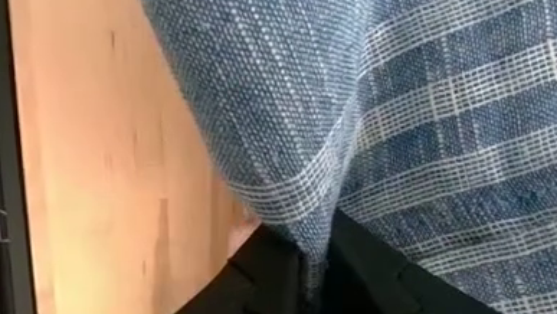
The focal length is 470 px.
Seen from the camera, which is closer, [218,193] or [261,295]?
[261,295]

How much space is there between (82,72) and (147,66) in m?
0.024

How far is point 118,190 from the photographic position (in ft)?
0.614

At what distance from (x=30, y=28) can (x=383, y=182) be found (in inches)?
5.48

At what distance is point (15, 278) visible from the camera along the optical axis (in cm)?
19.0

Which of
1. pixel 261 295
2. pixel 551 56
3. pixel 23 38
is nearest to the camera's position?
pixel 261 295

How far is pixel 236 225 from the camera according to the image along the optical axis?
19.8 cm

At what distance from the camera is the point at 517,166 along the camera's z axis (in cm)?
12.4

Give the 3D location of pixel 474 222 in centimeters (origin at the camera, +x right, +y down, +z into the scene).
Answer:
(5.2, 1.7, 12.4)

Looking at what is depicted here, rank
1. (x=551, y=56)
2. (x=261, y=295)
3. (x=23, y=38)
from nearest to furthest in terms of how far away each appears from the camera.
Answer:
(x=261, y=295) < (x=551, y=56) < (x=23, y=38)

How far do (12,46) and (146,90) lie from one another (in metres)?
0.051

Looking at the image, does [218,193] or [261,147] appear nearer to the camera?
[261,147]

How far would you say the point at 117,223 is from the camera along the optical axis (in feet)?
0.622

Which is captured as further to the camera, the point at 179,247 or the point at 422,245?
the point at 179,247

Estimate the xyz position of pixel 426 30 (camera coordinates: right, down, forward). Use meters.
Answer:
(0.039, -0.033, 0.124)

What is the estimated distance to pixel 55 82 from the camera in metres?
0.176

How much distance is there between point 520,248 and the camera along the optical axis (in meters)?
0.123

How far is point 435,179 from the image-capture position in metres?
0.124

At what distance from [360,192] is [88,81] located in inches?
4.48

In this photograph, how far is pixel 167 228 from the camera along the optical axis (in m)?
0.194

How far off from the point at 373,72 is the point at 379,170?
2.6 centimetres

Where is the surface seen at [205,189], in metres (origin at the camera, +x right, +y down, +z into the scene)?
(-0.030, 0.013, 0.193)

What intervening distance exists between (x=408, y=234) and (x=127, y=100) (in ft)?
0.382
